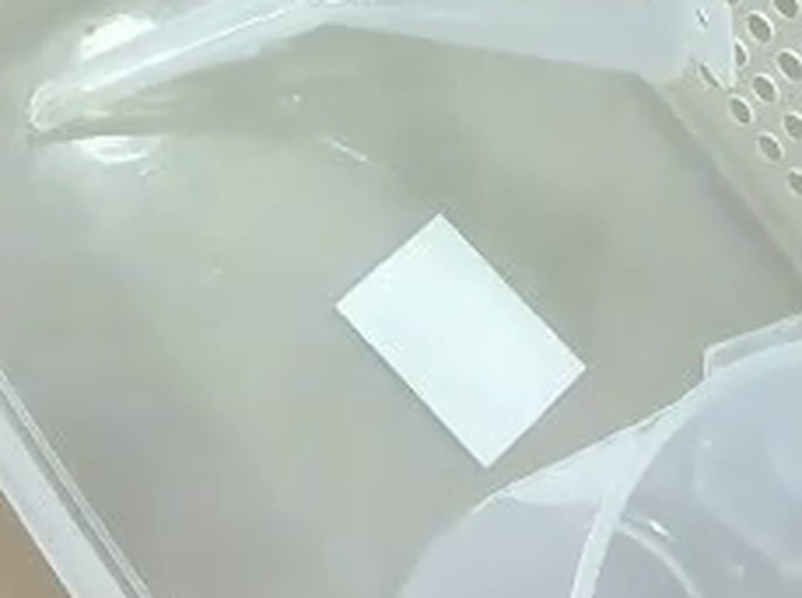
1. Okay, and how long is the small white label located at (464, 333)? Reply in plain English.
around 5.2 cm
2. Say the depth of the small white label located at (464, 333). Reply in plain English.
Maybe 29.0 cm.
